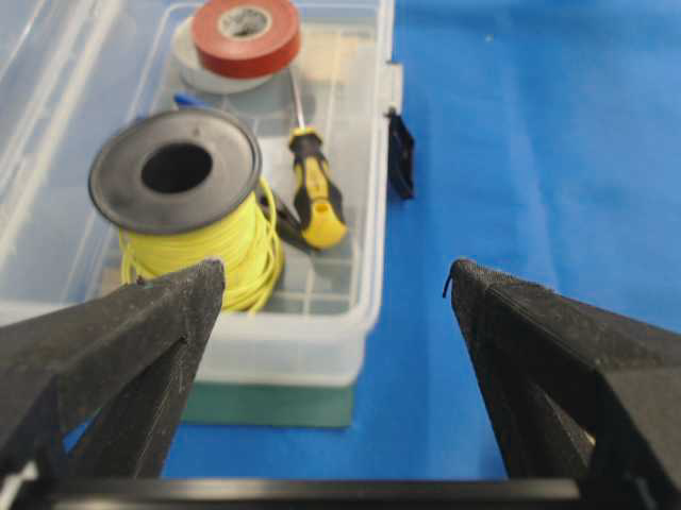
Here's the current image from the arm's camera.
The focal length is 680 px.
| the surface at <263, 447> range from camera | 0.333 m |
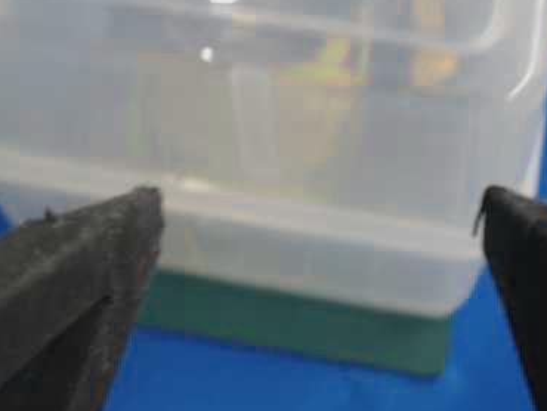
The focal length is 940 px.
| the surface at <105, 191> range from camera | 0.280 m |
